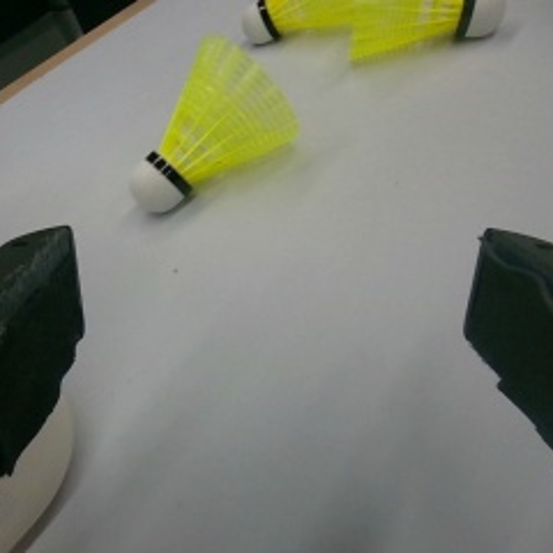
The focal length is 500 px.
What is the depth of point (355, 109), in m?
0.267
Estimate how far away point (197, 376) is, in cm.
17.5
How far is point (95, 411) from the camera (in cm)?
17.7
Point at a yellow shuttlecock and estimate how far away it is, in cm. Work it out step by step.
Location: (395, 24)
Opposite edges: (353, 29), (494, 29)
Span in the image = 494 − 353 = 141 px
Physical span ≈ 7.6 cm
Distance from the camera = focal length × physical span / span in the image = 500 × 7.6 / 141 = 27.0 cm
